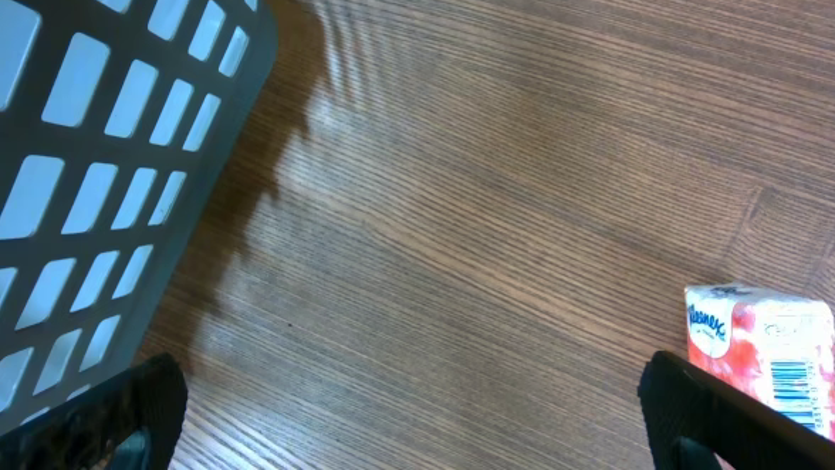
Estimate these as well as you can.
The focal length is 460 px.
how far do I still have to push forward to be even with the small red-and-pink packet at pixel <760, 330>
about 58 millimetres

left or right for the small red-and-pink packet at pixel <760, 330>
right

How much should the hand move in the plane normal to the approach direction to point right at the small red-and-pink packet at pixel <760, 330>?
124 millimetres right and 37 millimetres down

